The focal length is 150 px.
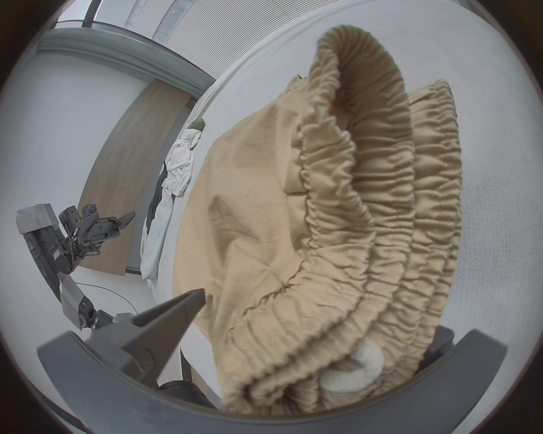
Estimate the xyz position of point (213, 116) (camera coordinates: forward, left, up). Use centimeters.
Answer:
(37.3, 17.5, 30.5)

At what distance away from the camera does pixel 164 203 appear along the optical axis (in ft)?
1.353

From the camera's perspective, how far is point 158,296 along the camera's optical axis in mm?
318

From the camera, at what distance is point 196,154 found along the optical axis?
1.196ft

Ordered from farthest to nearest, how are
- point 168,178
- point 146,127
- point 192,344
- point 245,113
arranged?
point 146,127 → point 168,178 → point 245,113 → point 192,344

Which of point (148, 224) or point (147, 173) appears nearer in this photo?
point (148, 224)

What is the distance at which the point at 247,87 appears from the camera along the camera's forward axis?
0.263m

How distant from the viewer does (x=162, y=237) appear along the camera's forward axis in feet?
1.218

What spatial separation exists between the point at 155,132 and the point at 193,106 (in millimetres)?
450

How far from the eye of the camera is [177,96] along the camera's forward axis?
2.947 feet

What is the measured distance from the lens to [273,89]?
181 millimetres

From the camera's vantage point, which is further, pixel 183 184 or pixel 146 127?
pixel 146 127

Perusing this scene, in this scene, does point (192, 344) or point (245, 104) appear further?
point (245, 104)

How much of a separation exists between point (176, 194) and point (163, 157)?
770 millimetres

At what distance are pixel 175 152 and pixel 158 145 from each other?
29.39 inches

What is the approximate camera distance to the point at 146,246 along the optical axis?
0.423m

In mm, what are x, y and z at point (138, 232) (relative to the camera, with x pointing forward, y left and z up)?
(715, 816, -88)

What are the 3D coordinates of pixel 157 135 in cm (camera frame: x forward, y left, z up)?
(81.0, 82.4, 59.8)

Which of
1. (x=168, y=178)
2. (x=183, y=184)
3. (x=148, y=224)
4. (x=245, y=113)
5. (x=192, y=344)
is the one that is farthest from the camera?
(x=148, y=224)

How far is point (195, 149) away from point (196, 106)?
0.878 m

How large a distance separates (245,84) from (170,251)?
449 mm

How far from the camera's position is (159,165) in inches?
32.90

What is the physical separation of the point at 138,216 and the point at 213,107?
788 mm
